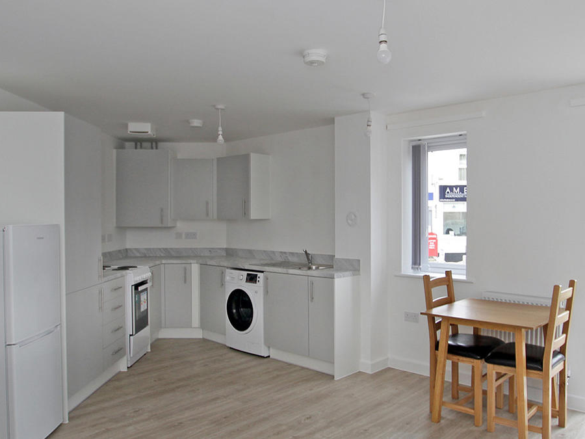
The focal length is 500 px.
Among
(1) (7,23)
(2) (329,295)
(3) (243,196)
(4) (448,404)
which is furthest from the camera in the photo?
(3) (243,196)

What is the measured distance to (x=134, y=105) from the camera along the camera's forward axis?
4.30 meters

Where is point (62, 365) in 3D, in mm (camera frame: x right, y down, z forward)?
(-1535, 978, 3483)

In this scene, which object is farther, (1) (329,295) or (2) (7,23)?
(1) (329,295)

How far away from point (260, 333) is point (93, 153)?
2.28 metres

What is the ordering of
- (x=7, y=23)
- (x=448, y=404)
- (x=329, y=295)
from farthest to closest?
(x=329, y=295), (x=448, y=404), (x=7, y=23)

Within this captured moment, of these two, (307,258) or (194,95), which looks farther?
(307,258)

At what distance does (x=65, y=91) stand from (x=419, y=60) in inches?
102

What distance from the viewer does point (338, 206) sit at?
478 cm

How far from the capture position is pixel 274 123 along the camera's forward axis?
5.05 metres

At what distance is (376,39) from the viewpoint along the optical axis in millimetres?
2609

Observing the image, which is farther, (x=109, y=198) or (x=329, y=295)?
(x=109, y=198)

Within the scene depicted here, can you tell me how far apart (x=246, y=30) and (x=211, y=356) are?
3.51 meters

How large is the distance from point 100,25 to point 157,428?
8.14ft

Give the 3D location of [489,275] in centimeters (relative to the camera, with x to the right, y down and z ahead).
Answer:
(159, 45, 389)

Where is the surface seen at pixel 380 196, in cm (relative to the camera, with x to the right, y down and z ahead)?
(83, -22, 459)

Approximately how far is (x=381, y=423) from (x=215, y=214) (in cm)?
340

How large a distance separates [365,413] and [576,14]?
9.25 feet

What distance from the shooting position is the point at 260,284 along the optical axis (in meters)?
5.00

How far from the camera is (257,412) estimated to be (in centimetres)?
362

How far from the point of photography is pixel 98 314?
4213mm

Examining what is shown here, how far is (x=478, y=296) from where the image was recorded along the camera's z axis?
3.96 meters

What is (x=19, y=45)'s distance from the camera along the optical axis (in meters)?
2.84
